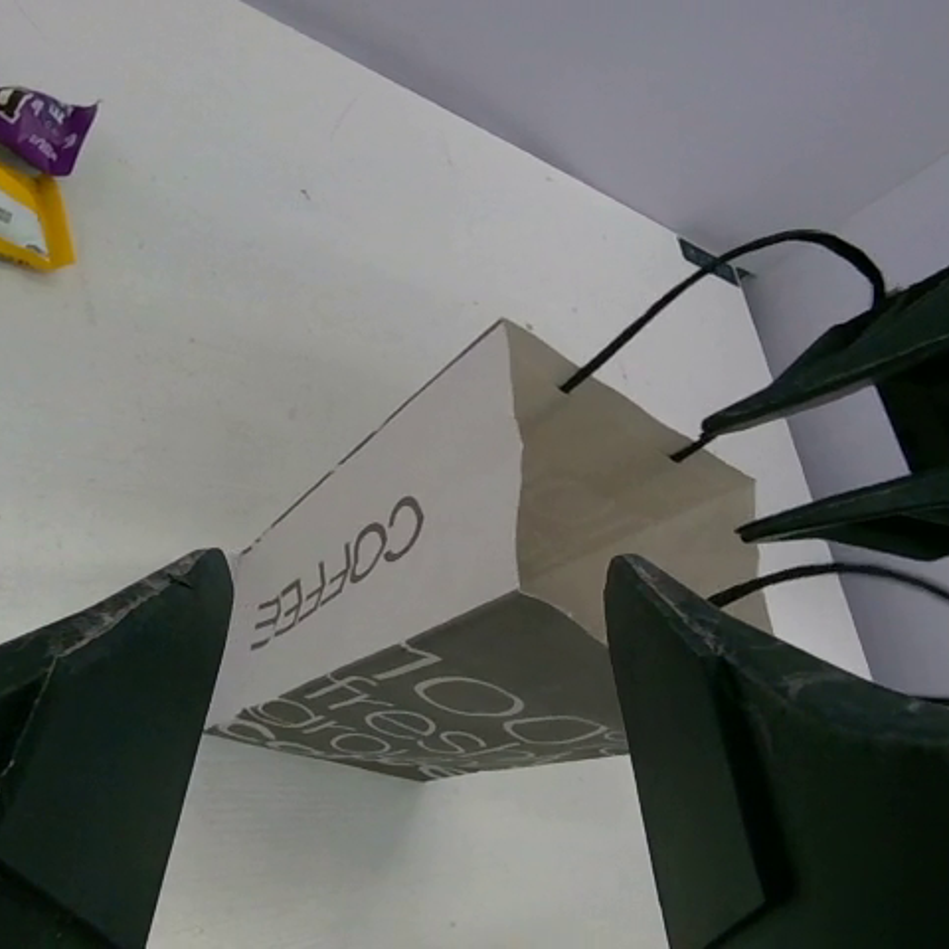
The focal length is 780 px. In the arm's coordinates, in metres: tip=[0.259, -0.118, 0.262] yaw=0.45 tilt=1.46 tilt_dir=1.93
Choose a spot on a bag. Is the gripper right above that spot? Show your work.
Bag: pixel (420, 631)
Where the gripper would land: (65, 771)
Gap right in the picture ≈ 0.052 m
Gap up in the picture ≈ 0.020 m
Picture right, in the arm's axes = (cos(yaw), sin(yaw)) = (cos(0.45), sin(0.45)) = (0.900, 0.435)
Picture up, in the arm's axes = (-sin(yaw), cos(yaw)) = (-0.435, 0.900)
Move = gap right · picture right + gap up · picture up = 0.052 · (0.900, 0.435) + 0.020 · (-0.435, 0.900) = (0.038, 0.041) m
Goal = tip + move = (0.259, -0.118) + (0.038, 0.041) = (0.297, -0.077) m
Distance to move = √(0.038² + 0.041²) = 0.056 m
Lined up (within 0.02 m)? 0.056 ≥ 0.02, so no
